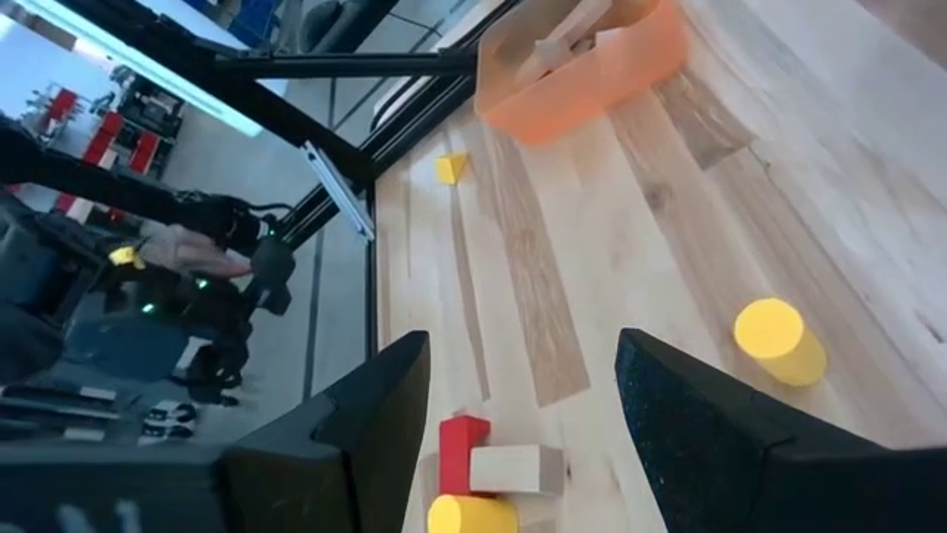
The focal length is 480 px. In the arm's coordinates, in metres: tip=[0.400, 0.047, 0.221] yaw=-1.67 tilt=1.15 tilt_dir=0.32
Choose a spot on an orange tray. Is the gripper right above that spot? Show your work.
Orange tray: pixel (576, 67)
Spot straight below the gripper: (792, 498)
Gap right in the image ~ -0.030 m
Gap up in the image ~ 0.321 m
Image right, in the arm's axes = (cos(yaw), sin(yaw)) = (cos(-1.67), sin(-1.67)) = (-0.099, -0.995)
Image up, in the arm's axes = (-sin(yaw), cos(yaw)) = (0.995, -0.099)
Move = gap right * image right + gap up * image up = -0.030 * (-0.099, -0.995) + 0.321 * (0.995, -0.099) = (0.322, -0.002) m
Goal = tip + move = (0.400, 0.047) + (0.322, -0.002) = (0.722, 0.045) m
Length of the move = sqrt(0.322**2 + (-0.002)**2) = 0.322 m
Lined up (within 0.02 m)? 0.322 >= 0.02, so no
